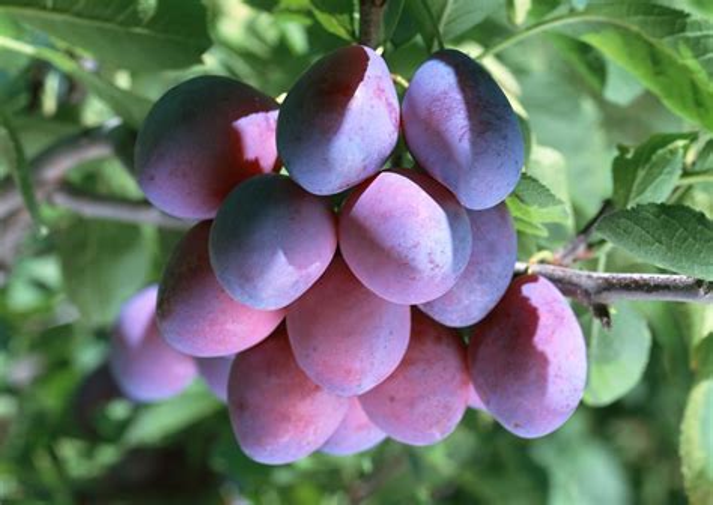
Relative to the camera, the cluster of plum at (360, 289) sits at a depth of 47.6 cm.
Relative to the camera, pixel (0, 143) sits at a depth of 58.3 cm.
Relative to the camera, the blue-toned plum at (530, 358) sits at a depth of 49.4 cm.
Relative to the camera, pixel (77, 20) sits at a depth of 56.4 cm.
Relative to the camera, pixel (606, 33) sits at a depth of 56.4 cm.
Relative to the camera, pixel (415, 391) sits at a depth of 49.9 cm.
